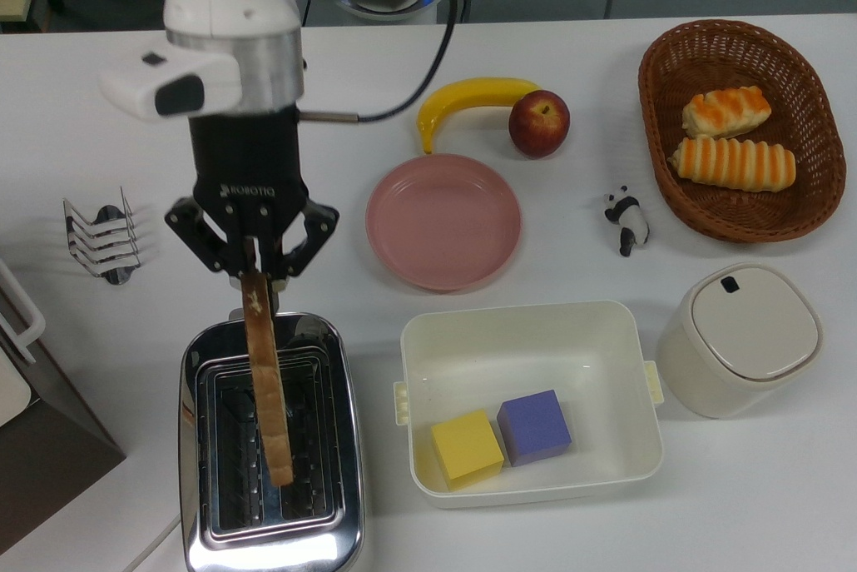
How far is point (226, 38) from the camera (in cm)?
45.9
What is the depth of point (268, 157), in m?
0.514
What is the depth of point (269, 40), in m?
0.470
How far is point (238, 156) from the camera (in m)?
0.506
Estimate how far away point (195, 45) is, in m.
0.463
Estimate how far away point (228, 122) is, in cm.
49.9
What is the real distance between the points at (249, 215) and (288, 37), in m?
0.138
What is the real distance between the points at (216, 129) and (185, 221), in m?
0.095
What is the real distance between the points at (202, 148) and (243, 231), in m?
0.076
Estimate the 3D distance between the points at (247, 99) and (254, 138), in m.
0.030
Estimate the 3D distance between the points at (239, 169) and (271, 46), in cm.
8.7
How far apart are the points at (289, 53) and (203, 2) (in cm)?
6.1
